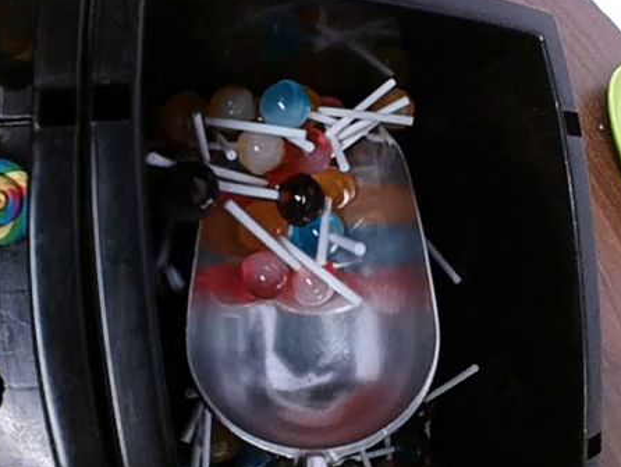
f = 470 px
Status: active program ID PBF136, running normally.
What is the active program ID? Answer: The active program ID is PBF136.
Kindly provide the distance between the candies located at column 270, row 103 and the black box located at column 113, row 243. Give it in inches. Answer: 2.8 inches.
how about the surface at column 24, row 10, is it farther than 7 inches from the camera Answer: Nope.
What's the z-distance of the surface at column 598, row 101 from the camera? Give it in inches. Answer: 11.1 inches.
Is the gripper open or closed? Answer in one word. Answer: Unclear
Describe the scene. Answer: A shiny metal scoop holding round lollipops with white sticks sits in a black bin, with more lollipops around it. Another black bin is on the left, with a rainbow-coloured swirl in it. A brown wood-look surface and part of a bright green object show on the right.
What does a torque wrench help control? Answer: How tightly a fastener is turned
